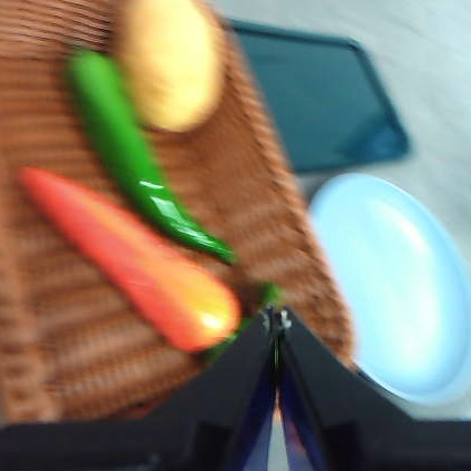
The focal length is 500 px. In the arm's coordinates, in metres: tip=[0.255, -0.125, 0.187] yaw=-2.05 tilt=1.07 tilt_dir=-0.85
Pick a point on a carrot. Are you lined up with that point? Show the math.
Carrot: pixel (130, 258)
Going straight down, the gripper lands at: (89, 439)
Gap right in the picture: about -0.006 m (measured in the arm's xy plane; from this camera angle, the point appears right of the landing spot)
Gap up in the picture: about 0.085 m
Picture right, in the arm's axes = (cos(yaw), sin(yaw)) = (cos(-2.05), sin(-2.05)) = (-0.461, -0.887)
Picture up, in the arm's axes = (-sin(yaw), cos(yaw)) = (0.887, -0.461)
Move = gap right * picture right + gap up * picture up = -0.006 * (-0.461, -0.887) + 0.085 * (0.887, -0.461) = (0.078, -0.034) m
Target = tip + move = (0.255, -0.125) + (0.078, -0.034) = (0.333, -0.159) m
Distance to move = sqrt(0.078^2 + (-0.034)^2) = 0.085 m
Lined up (within 0.02 m)? 0.085 >= 0.02, so no
